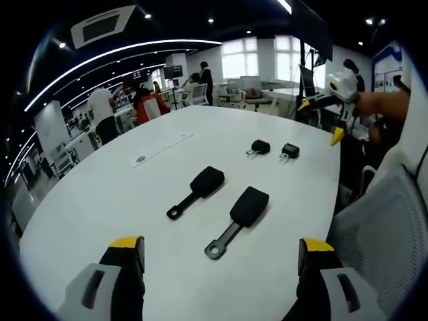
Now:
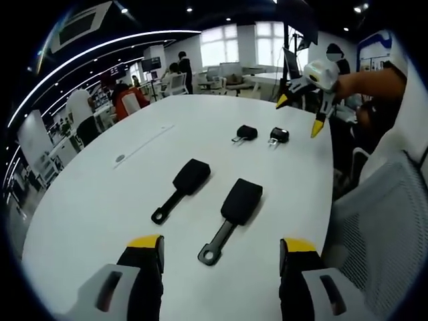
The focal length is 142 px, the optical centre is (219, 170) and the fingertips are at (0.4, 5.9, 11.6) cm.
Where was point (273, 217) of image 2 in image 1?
[278, 223]
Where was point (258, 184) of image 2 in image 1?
[265, 192]
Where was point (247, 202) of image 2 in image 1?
[254, 207]
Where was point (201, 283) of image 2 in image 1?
[205, 276]
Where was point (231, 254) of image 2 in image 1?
[236, 251]
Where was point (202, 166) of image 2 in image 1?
[218, 173]
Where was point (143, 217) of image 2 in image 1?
[158, 213]
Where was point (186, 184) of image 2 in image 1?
[201, 187]
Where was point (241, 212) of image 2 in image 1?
[247, 215]
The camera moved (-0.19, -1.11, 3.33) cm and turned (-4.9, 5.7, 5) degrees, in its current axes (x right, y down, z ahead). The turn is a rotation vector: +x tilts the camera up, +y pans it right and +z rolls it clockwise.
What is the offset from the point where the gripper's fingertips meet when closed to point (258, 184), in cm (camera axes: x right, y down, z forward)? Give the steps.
Match in image 1: (265, 192)
Lens distortion: small
Without the rotation = (265, 192) rotated by (4.9, -5.7, -5) degrees = (251, 176)
Shift in y = 176 - 184 = -8 px, too small to triangulate
Depth: about 27.6 cm
Right of the camera = (x - centre x) * depth / focal length = (258 - 219) * 27.6 / 142 = 7.6 cm
Down from the camera = (y - centre y) * depth / focal length = (184 - 170) * 27.6 / 142 = 2.7 cm
From the fingertips = (right, down, depth) - fingertips = (7.6, 2.7, 27.6) - (0.4, 5.9, 11.6) = (7.2, -3.2, 16.0) cm
Would closing now pinch that exact spot? no
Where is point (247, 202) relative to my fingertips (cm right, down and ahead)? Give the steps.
Match in image 1: (254, 207)
Lens distortion: too large to triangulate
Depth: about 22.0 cm
Right of the camera = (x - centre x) * depth / focal length = (247 - 219) * 22.0 / 142 = 4.3 cm
Down from the camera = (y - centre y) * depth / focal length = (202 - 170) * 22.0 / 142 = 5.0 cm
From the fingertips = (right, down, depth) - fingertips = (4.3, 5.0, 22.0) - (0.4, 5.9, 11.6) = (3.9, -0.9, 10.4) cm
Would closing now pinch that exact spot? no
